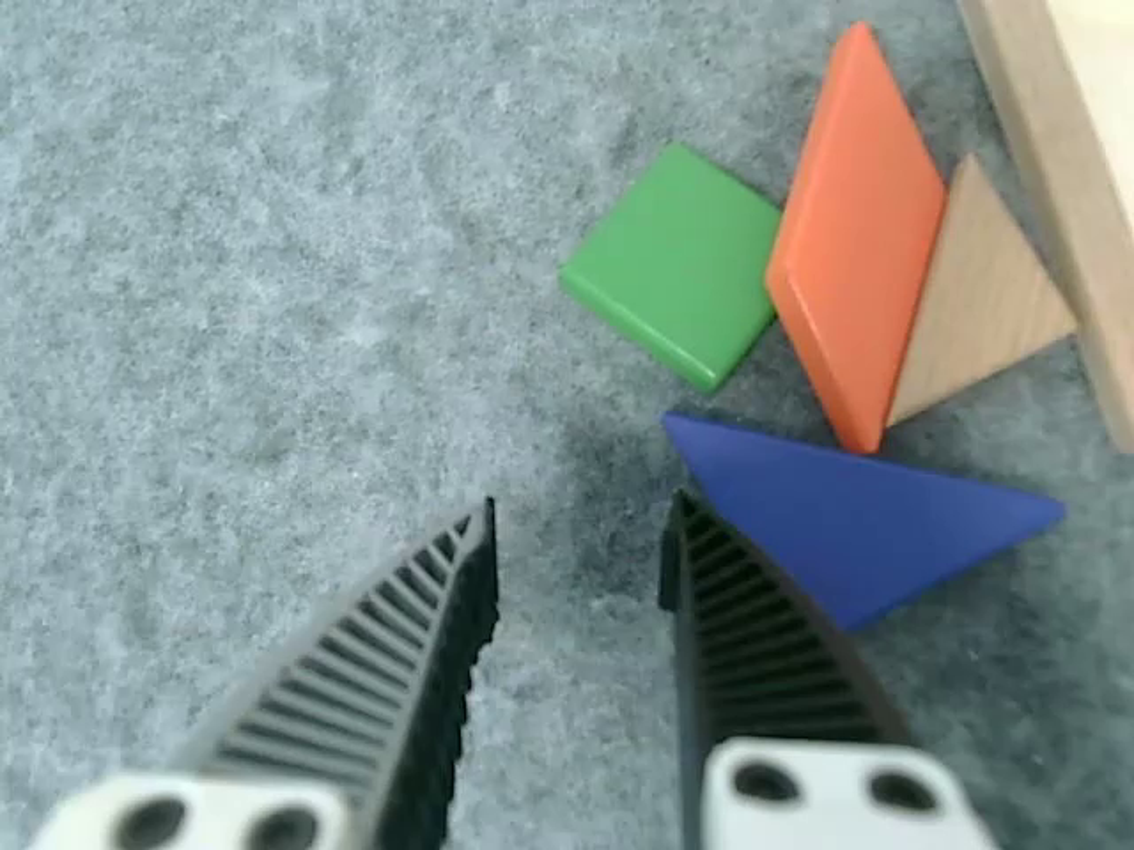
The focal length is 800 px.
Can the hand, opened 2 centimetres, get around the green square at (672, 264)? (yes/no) no
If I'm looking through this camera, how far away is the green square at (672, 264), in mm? 133 millimetres
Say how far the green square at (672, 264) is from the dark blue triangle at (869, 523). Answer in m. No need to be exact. 0.05 metres
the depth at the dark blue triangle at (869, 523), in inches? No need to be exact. 5 inches
